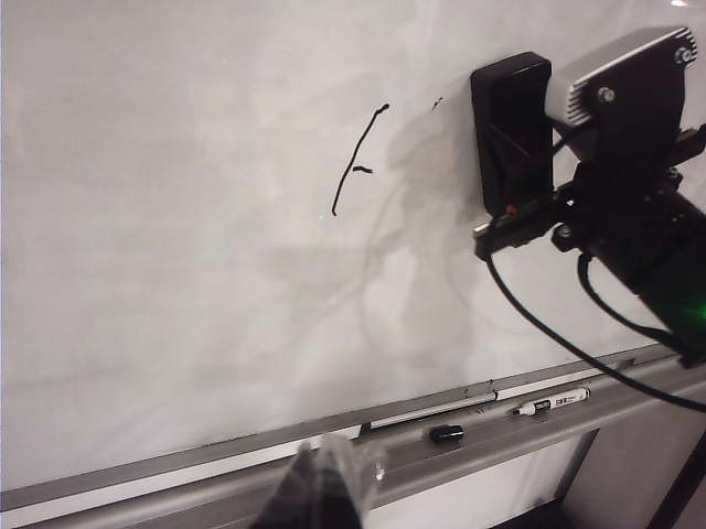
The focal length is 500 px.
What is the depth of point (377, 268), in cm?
40.8
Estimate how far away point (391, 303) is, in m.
0.436
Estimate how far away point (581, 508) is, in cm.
158.8
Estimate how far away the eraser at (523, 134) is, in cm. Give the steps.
Physical size ≈ 5.6 cm
Edge pixels: (475, 135), (551, 134)
Apparent size = sqrt((551 - 475)^2 + (135 - 134)^2) = 76 px
Distance = focal length * physical size / apparent size = 500 * 5.6 / 76 = 36.8 cm
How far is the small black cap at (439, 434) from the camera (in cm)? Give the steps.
Physical size ≈ 3.9 cm
Edge pixels: (427, 437), (462, 431)
Apparent size = sqrt((462 - 427)^2 + (437 - 431)^2) = 36 px
Distance = focal length * physical size / apparent size = 500 * 3.9 / 36 = 54.2 cm
